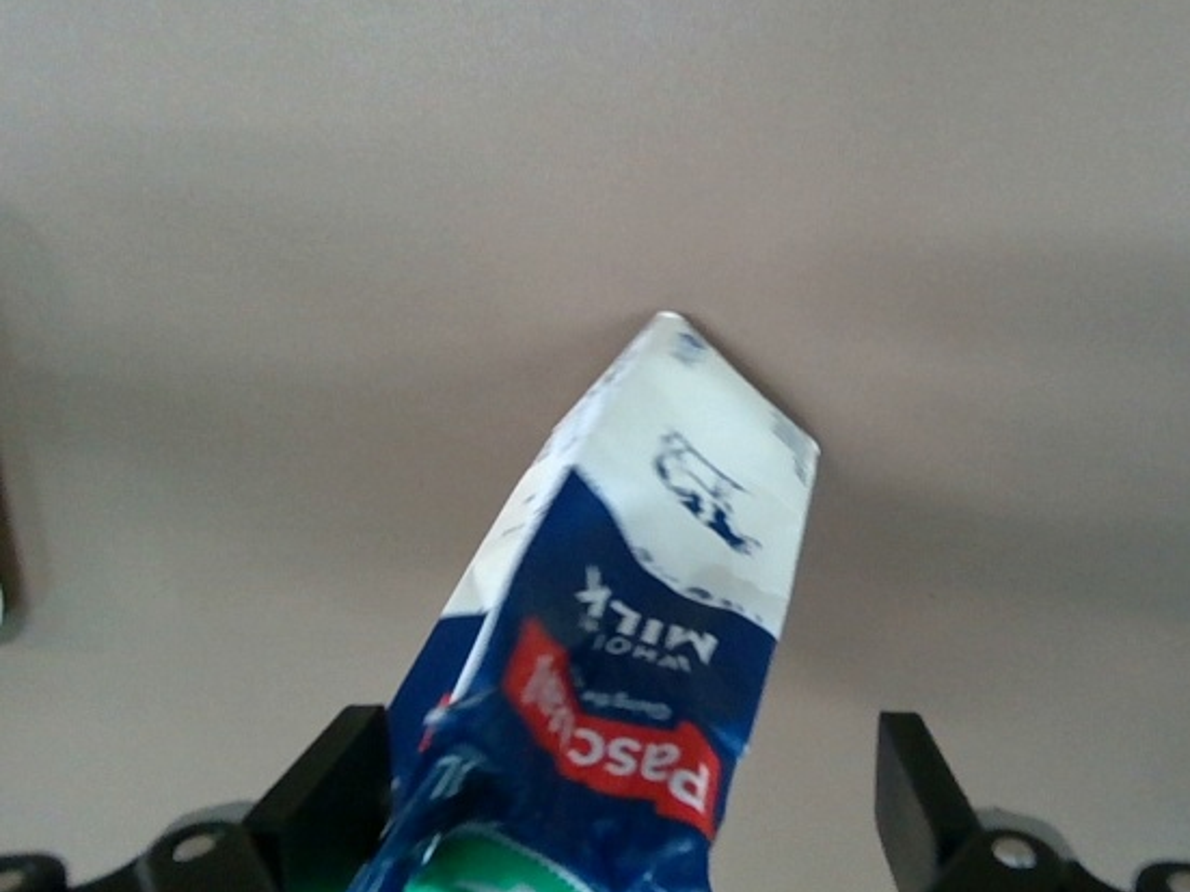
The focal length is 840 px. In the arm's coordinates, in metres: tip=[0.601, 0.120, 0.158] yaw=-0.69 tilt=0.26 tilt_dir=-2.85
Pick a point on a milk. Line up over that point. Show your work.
Milk: at (627, 642)
Going straight down, the gripper lands at: (641, 732)
Offset right in the image ≈ -0.002 m
Offset up in the image ≈ 0.019 m
Image right, in the arm's axes = (cos(yaw), sin(yaw)) = (cos(-0.69), sin(-0.69)) = (0.771, -0.637)
Image up, in the arm's axes = (-sin(yaw), cos(yaw)) = (0.637, 0.771)
Move = offset right × image right + offset up × image up = -0.002 × (0.771, -0.637) + 0.019 × (0.637, 0.771) = (0.011, 0.016) m
Target = tip + move = (0.601, 0.120) + (0.011, 0.016) = (0.612, 0.136) m
Distance to move = √(0.011² + 0.016²) = 0.019 m
Lined up before moving (within 0.02 m)? 0.019 < 0.02, so yes
